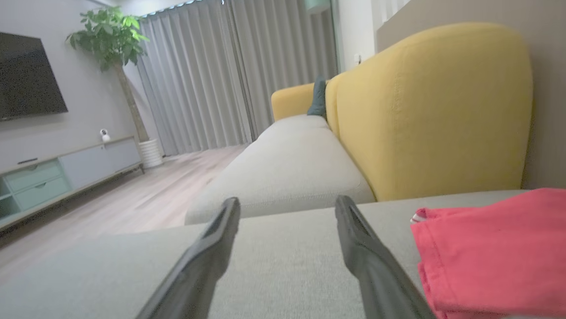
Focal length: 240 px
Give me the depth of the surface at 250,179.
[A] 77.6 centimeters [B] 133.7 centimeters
A
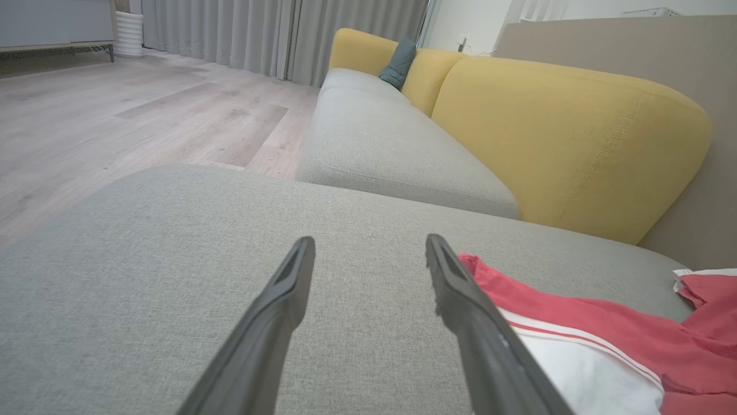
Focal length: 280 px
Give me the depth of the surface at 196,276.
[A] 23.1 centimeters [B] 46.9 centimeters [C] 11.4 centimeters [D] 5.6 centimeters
A
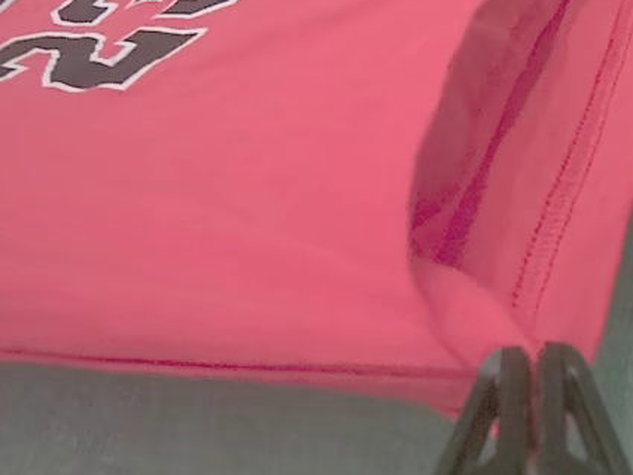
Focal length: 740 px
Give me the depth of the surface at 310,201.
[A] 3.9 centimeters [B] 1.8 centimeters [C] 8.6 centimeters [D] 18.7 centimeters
D
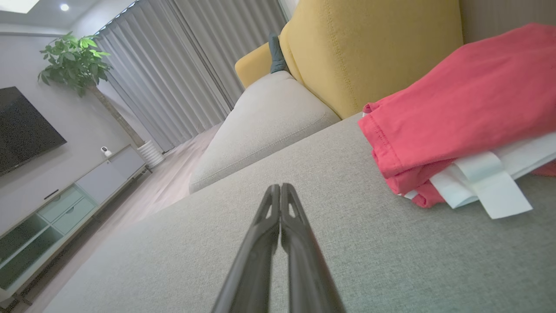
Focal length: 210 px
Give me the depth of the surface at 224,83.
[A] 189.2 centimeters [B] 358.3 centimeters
B
